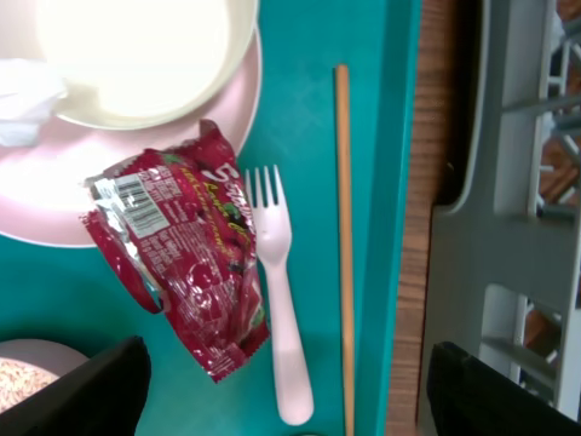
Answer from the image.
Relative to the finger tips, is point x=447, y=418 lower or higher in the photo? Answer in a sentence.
In the photo, point x=447, y=418 appears lower than the finger tips.
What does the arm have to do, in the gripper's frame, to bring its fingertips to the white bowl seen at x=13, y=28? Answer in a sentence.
Your fingertips get to the white bowl seen at x=13, y=28 if you move the hand 12.6 centimetres left, 7.2 centimetres up and 12.7 centimetres forward.
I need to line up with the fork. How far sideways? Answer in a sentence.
Compared with the fingertips, the fork sits off to the side by 1.0 centimetres left.
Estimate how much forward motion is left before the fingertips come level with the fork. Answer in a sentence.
The approach-axis offset between the TCP and the fork is 13.3 centimetres.
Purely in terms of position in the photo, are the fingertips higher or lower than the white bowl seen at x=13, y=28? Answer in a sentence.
In the photo, the fingertips appear lower than the white bowl seen at x=13, y=28.
